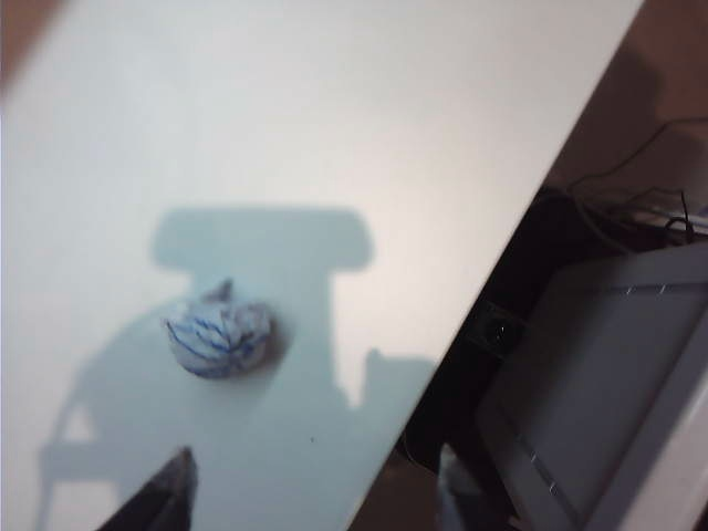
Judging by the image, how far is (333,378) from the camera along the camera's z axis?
0.701 feet

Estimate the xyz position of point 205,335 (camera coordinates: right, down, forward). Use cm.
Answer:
(-5.9, 2.6, 18.8)

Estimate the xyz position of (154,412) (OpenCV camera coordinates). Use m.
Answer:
(-0.088, 0.061, 0.211)

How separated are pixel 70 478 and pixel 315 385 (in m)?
0.11

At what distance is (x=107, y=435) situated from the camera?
211 mm

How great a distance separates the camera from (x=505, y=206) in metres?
0.22

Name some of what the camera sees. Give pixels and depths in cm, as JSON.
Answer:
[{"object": "ball", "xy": [220, 329], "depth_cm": 18.6}]

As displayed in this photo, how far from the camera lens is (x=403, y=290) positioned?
0.703 ft

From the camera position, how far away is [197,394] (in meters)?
0.21

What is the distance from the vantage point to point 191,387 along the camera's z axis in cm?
21.2

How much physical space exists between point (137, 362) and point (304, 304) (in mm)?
74

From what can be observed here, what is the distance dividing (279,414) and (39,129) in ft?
0.52

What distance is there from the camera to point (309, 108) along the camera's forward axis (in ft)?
0.71

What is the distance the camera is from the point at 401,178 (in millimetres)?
215

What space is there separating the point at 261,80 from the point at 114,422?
15.7 centimetres
